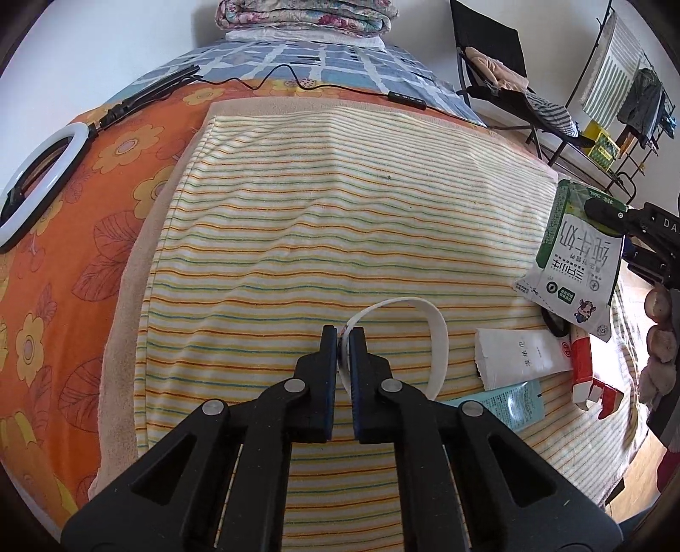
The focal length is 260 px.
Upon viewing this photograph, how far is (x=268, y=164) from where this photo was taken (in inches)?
7.80

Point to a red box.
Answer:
[585,365]

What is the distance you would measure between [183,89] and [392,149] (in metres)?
0.388

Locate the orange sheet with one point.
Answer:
(77, 263)

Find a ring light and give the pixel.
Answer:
(32,187)

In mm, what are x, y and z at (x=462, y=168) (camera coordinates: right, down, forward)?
(131, -107, 247)

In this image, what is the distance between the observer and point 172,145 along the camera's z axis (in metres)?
0.225

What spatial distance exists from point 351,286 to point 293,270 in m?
0.035

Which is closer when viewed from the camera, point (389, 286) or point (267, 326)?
point (267, 326)

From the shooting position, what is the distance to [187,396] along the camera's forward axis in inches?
4.03

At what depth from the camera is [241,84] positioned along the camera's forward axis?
328 mm

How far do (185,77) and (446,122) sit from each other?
44.8cm

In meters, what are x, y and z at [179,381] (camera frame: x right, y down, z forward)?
(-0.082, 0.058, 0.105)

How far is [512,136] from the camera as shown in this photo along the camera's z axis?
1338mm

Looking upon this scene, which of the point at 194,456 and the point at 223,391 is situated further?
the point at 223,391

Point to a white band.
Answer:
[440,340]

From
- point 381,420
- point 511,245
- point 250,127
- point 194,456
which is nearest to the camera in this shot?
point 194,456

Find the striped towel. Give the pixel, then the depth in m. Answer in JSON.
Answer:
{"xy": [323, 204], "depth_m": 0.179}

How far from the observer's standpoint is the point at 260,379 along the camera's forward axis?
0.116 meters

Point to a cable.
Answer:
(298, 83)

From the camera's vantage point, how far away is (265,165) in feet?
0.647

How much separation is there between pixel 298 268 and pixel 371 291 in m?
0.044

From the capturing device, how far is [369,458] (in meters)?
0.103
